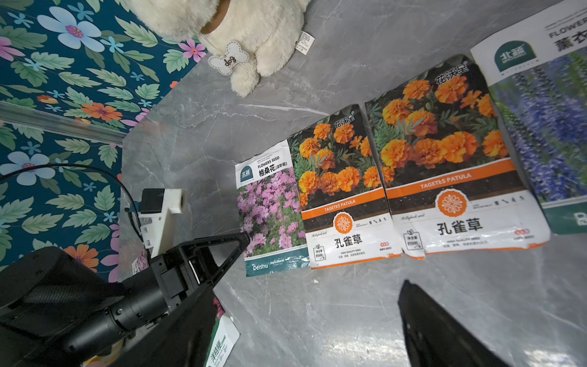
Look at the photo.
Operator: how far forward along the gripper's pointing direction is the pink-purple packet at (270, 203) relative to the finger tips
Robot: 205 mm
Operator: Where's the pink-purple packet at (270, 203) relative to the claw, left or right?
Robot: Left
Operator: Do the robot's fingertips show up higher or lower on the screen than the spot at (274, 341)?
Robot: Higher
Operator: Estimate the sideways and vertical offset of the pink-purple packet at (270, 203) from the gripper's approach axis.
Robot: 50 mm left and 85 mm down
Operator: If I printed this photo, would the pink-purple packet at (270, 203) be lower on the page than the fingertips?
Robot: No
